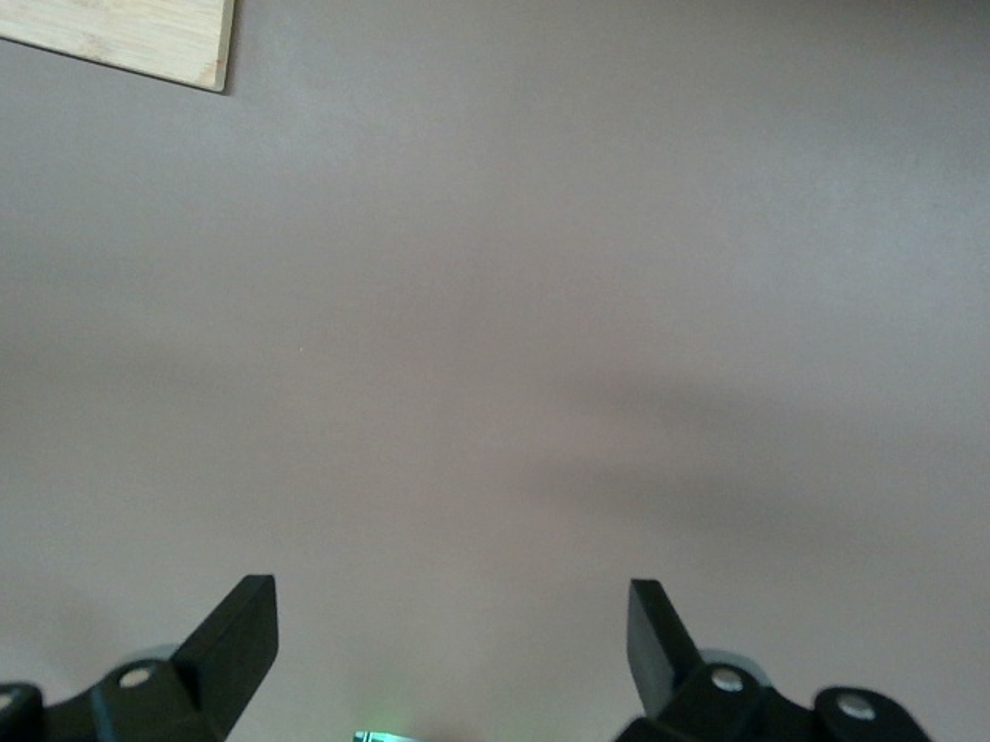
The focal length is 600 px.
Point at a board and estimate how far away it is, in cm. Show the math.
Pixel: (174, 39)
Edge pixels: (34, 45), (228, 45)
Apparent span = 228 - 34 = 194 px
Real span ≈ 16.1 cm
Depth = focal length × real span / apparent span = 600 × 16.1 / 194 = 49.8 cm
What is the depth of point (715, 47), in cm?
48.6
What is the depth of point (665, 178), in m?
0.51
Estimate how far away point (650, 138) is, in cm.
50.4
